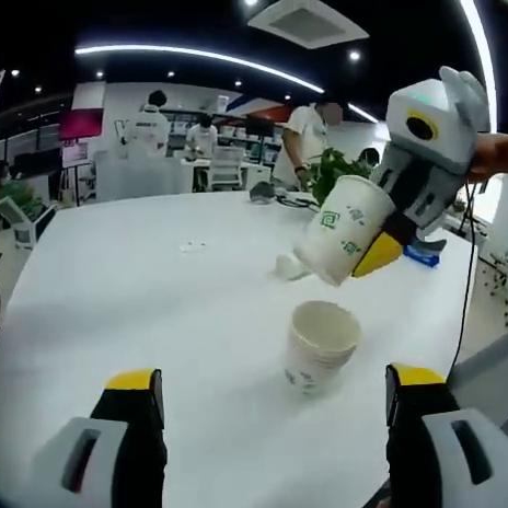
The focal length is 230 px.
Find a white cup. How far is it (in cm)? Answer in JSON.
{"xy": [338, 235], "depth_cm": 17.9}
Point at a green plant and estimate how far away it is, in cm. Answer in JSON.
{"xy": [331, 166], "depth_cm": 76.7}
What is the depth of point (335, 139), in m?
5.51
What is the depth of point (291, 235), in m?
0.73
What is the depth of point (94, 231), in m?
0.56
